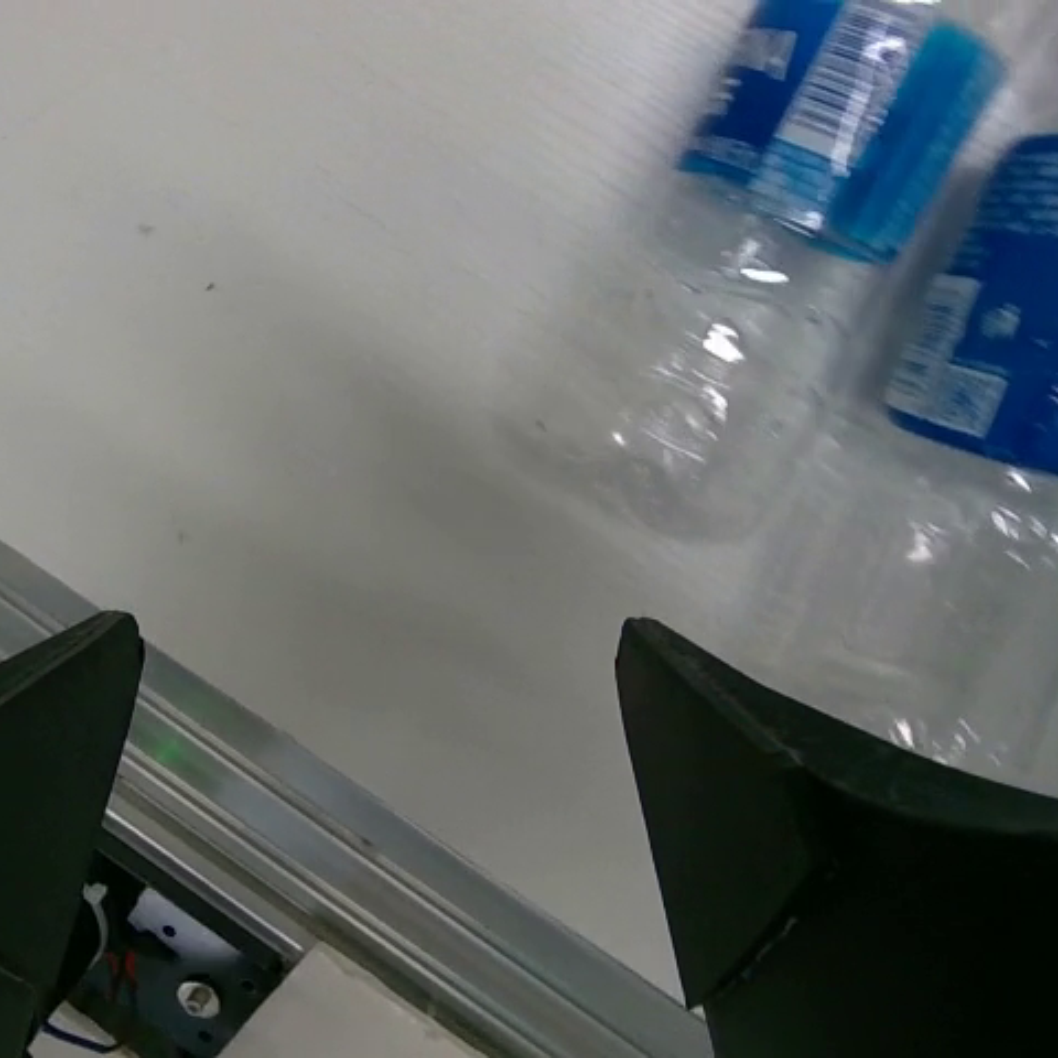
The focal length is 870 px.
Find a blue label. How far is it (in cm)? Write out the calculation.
Location: (1010, 375)
Endpoints: (1006, 157), (1006, 461)
Span in the image = 461 - 157 = 304 px
Physical span ~ 6.8 cm
Depth = focal length * physical span / span in the image = 870 * 6.8 / 304 = 19.5 cm
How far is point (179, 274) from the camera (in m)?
0.28
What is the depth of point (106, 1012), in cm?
38.6
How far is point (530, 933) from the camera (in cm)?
33.1
